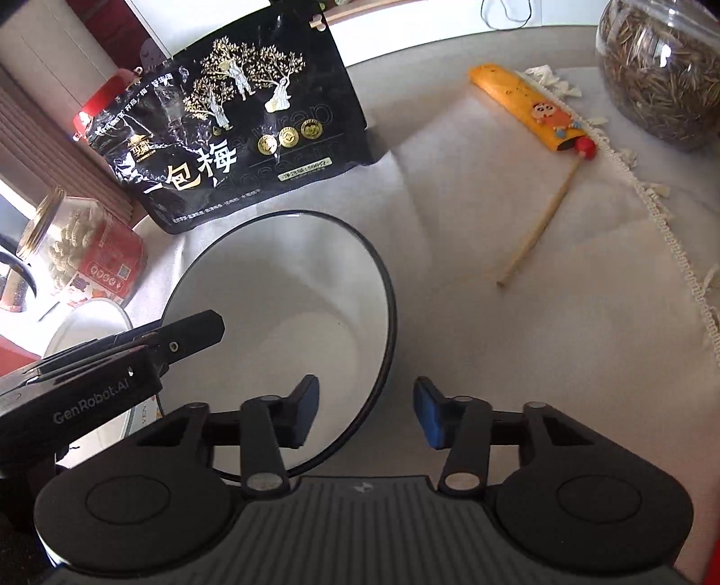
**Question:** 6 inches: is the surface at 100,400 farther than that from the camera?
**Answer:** no

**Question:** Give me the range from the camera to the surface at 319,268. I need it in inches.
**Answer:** about 6.4 inches

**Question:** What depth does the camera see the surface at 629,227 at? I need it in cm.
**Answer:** about 18.1 centimetres

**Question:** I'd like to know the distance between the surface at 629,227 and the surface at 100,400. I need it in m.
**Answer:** about 0.308 metres

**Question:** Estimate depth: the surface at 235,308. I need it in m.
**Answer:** about 0.172 metres

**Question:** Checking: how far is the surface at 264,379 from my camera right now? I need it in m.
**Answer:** about 0.168 metres

